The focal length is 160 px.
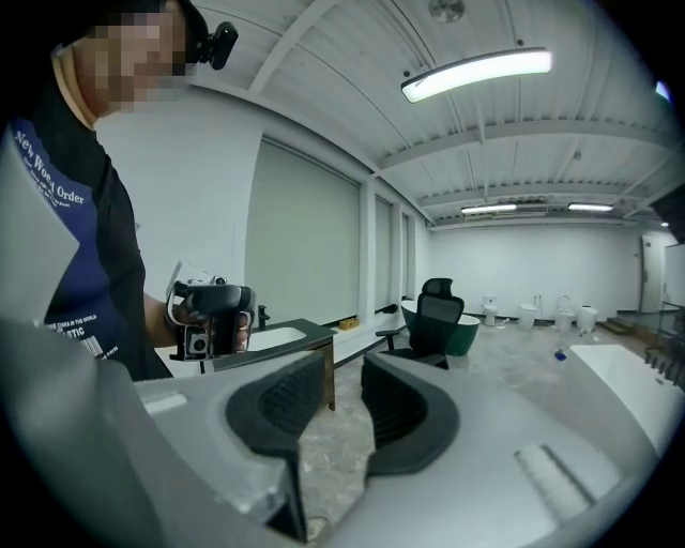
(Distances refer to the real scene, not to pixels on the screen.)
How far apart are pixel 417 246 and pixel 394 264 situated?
1.13 metres

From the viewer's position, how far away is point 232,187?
3.285 feet

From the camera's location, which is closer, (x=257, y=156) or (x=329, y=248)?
(x=257, y=156)

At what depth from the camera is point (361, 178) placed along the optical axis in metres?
2.16

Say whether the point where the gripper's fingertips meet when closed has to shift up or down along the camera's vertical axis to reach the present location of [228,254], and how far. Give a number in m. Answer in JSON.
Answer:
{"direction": "up", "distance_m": 0.196}

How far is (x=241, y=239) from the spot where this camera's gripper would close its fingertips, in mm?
1299

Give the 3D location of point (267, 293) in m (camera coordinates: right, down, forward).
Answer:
(-0.727, 0.184, 1.374)

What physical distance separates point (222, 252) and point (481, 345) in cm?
365.6

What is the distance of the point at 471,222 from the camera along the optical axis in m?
3.61

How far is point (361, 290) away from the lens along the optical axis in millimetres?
2297

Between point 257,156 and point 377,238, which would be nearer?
point 257,156

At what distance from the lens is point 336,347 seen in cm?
178.0

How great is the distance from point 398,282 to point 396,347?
1181mm

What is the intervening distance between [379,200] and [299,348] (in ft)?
8.99

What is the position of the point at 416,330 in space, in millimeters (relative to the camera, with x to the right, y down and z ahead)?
(649, 525, 1384)

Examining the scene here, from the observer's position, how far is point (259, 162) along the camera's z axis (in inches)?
48.93

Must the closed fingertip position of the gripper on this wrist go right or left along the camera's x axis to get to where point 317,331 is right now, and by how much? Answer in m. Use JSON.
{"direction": "left", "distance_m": 0.208}

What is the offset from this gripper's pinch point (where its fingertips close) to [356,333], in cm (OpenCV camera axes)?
(14.0, 73.6, 194.4)

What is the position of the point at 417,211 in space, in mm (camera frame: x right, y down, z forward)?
(1802, -1583, 3754)

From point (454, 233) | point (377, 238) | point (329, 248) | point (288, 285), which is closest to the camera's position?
point (288, 285)

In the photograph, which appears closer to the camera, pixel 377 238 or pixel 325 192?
pixel 325 192

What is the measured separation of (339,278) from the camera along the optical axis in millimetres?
2048

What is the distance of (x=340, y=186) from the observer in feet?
6.67

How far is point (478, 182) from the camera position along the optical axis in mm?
2256

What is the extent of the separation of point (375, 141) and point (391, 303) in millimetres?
2672

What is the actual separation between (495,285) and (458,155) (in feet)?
11.42

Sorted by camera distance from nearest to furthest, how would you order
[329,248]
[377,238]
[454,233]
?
[329,248]
[377,238]
[454,233]
